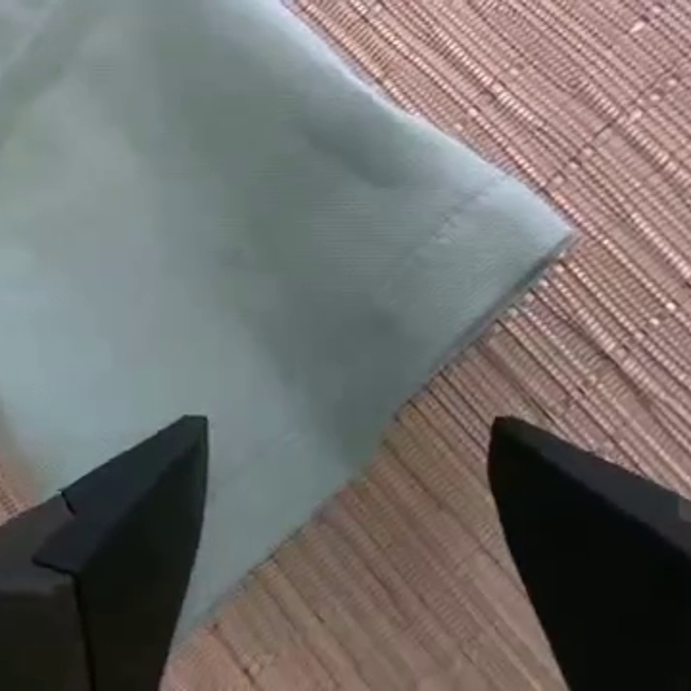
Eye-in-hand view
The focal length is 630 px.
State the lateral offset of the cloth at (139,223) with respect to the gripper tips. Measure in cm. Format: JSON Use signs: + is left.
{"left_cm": 5.1}
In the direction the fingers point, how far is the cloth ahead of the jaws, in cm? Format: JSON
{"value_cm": 5.1}
